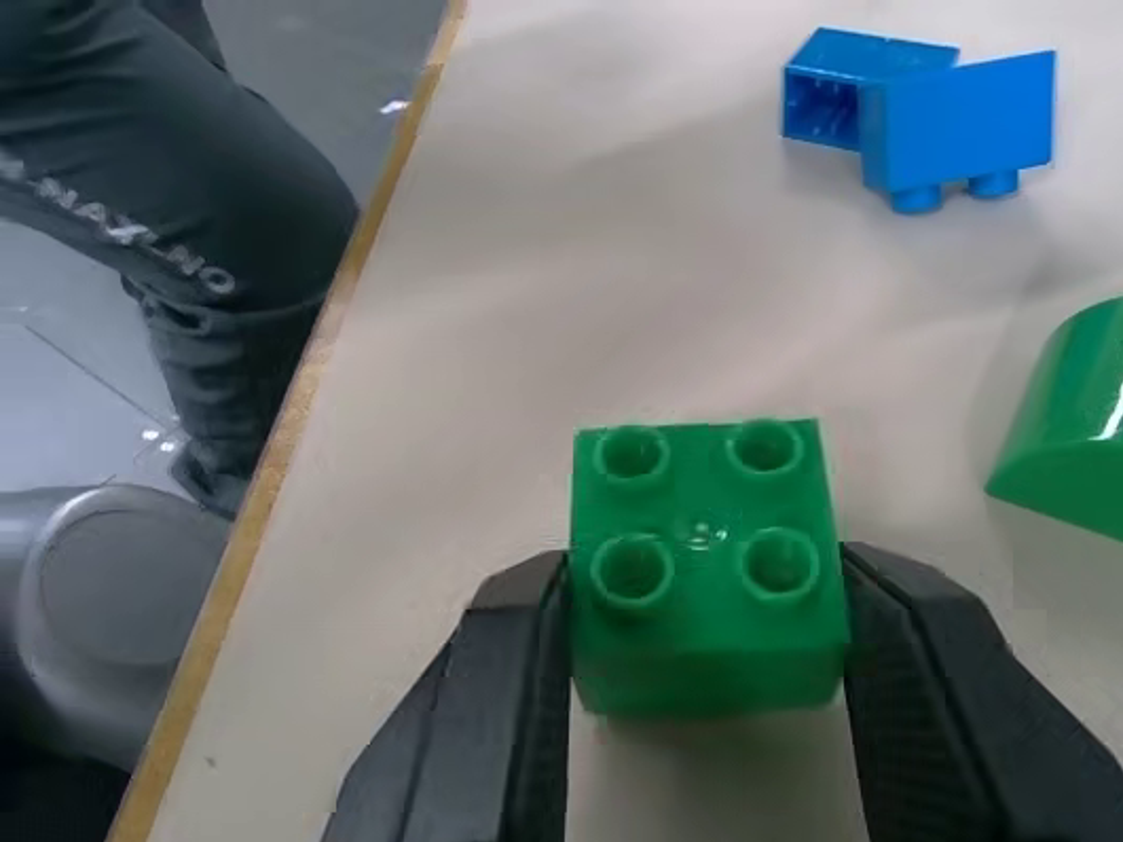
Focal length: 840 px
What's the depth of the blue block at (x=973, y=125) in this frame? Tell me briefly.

It's 14.9 cm away.

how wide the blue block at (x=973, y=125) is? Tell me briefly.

Something like 3.3 cm.

